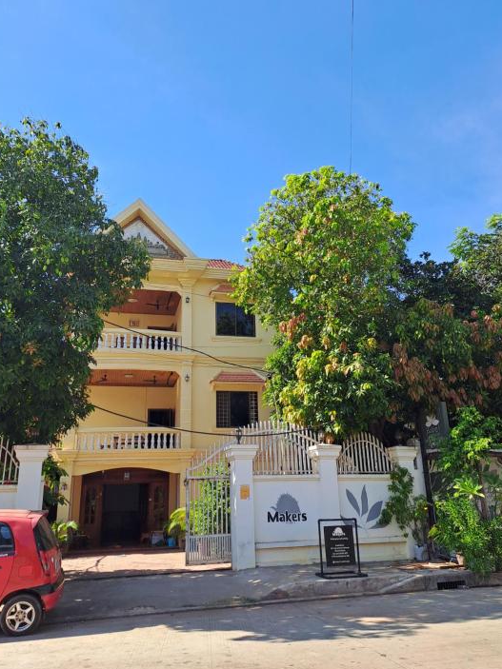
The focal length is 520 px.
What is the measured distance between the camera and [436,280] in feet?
54.4

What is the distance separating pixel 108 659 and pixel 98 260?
7.32m

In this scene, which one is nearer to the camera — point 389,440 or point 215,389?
point 389,440

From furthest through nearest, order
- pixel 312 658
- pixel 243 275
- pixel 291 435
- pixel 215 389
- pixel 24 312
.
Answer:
pixel 215 389, pixel 243 275, pixel 291 435, pixel 24 312, pixel 312 658

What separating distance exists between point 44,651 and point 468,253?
16018mm

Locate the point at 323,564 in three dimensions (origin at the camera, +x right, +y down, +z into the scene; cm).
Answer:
(144, 459, 1030)

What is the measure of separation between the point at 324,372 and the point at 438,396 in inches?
110

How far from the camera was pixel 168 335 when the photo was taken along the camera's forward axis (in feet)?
60.0

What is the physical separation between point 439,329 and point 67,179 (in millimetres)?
8990

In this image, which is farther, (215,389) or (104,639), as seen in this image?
(215,389)

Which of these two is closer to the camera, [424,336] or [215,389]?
[424,336]

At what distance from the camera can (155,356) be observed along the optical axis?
1774 centimetres

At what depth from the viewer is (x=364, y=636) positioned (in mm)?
6151

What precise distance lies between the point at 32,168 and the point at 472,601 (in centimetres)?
1115

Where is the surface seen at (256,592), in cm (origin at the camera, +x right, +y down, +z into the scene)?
(10, 436, 874)

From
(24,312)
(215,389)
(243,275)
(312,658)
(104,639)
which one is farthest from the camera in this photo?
(215,389)

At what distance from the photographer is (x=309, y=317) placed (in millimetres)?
13324

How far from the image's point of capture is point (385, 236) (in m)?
13.6

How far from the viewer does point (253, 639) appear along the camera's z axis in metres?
6.11

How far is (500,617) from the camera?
718 cm

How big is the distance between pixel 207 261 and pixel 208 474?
9.17 meters

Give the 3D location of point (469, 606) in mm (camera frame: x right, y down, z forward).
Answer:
(3326, 4154, 7911)

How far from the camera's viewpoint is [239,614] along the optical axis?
7675mm
